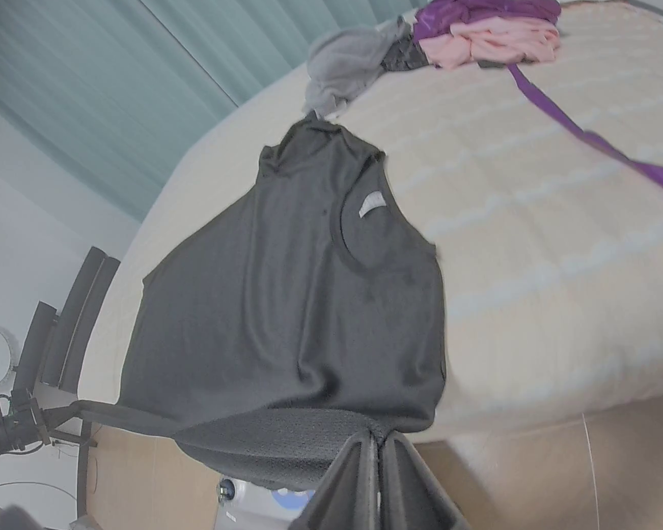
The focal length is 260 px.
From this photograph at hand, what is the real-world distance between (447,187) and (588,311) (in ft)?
0.543

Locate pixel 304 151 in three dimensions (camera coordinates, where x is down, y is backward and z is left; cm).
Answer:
(-18.9, -43.5, 4.7)

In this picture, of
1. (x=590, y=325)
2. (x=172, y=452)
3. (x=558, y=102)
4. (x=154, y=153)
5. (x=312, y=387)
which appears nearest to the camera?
(x=590, y=325)

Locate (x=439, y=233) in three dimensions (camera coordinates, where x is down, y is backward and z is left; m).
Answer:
(-0.028, -0.215, -0.092)

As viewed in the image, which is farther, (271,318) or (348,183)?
(348,183)

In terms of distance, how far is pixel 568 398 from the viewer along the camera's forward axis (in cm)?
11.9

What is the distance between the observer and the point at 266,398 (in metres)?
0.219

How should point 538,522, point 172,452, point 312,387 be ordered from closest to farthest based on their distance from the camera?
point 312,387 → point 538,522 → point 172,452

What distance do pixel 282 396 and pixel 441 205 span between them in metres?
0.222

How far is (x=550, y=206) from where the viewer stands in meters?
0.168

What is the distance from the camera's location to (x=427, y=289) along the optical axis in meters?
0.190

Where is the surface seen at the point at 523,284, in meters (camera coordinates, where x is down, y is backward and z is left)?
(0.010, -0.153, -0.132)

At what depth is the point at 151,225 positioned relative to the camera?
0.947 metres

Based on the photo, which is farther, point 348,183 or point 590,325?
point 348,183

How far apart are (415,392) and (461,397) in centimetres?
3.3

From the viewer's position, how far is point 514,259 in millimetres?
166

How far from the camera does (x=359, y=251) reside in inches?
9.92

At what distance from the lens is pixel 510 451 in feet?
1.171

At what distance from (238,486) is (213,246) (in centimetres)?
42.2

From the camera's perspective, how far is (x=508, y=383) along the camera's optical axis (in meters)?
0.136

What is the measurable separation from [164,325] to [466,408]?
0.457 m

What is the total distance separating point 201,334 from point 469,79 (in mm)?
529

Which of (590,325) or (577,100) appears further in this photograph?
(577,100)
